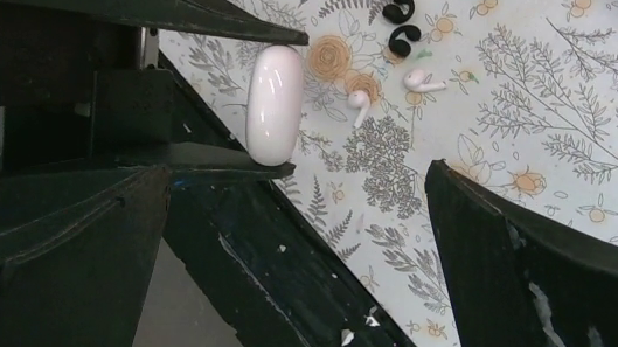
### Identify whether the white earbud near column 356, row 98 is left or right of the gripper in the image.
right

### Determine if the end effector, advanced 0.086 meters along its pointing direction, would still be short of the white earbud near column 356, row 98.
yes

